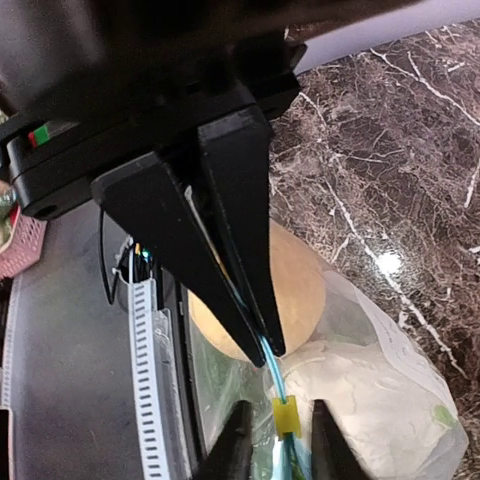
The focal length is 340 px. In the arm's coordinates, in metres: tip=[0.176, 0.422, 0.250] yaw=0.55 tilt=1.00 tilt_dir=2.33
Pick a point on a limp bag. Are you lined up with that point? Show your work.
Limp bag: at (391, 404)
Where the gripper would land if lowered straight down: (282, 414)
Error right in the image ≈ 0.030 m
Error up in the image ≈ 0.004 m
Image right, in the arm's axes = (cos(yaw), sin(yaw)) = (cos(0.55), sin(0.55)) = (0.853, 0.523)
Image up, in the arm's axes = (-sin(yaw), cos(yaw)) = (-0.523, 0.853)
Move = error right × image right + error up × image up = 0.030 × (0.853, 0.523) + 0.004 × (-0.523, 0.853) = (0.023, 0.019) m
Goal = tip + move = (0.176, 0.422) + (0.023, 0.019) = (0.199, 0.441) m
Length of the move = √(0.023² + 0.019²) = 0.030 m
Lined up (within 0.02 m)? 0.030 ≥ 0.02, so no
